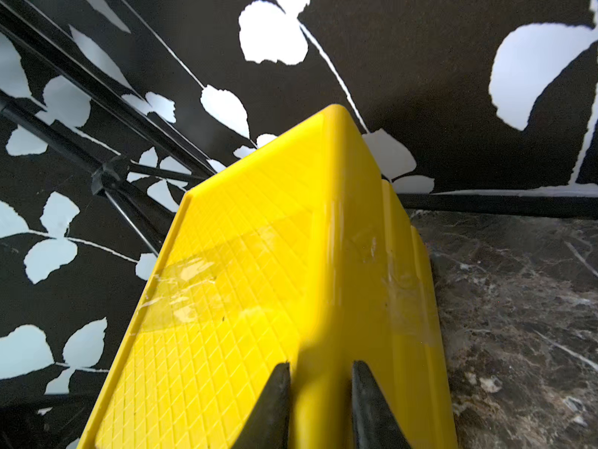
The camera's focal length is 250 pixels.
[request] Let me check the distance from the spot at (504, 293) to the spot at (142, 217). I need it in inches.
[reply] approx. 18.0 in
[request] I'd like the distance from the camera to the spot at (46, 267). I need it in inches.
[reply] approx. 21.3 in
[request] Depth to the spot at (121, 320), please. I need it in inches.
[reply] approx. 24.8 in
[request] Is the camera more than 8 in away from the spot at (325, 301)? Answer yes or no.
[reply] no
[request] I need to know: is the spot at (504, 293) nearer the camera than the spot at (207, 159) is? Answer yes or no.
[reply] yes
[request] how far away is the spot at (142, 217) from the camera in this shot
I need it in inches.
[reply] approx. 14.8 in
